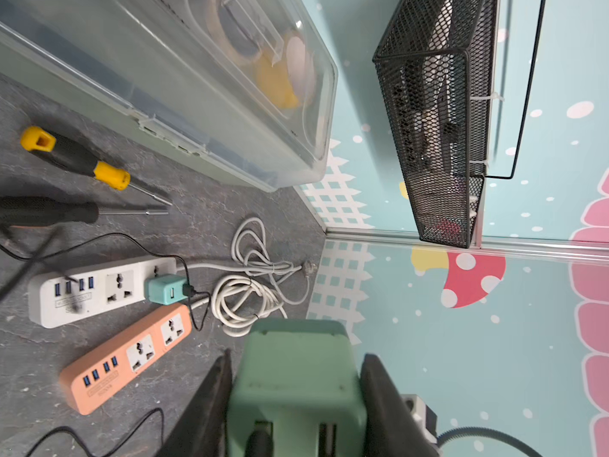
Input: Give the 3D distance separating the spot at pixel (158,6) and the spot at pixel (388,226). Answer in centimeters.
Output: Roughly 81.3 centimeters.
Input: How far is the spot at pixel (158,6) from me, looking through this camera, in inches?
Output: Maybe 7.1 inches.
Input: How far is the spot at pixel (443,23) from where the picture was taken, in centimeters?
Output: Somewhere near 26.2 centimeters.
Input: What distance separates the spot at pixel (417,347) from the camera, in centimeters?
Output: It's roughly 76.8 centimeters from the lens.
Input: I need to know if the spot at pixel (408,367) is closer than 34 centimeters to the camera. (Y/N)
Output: N
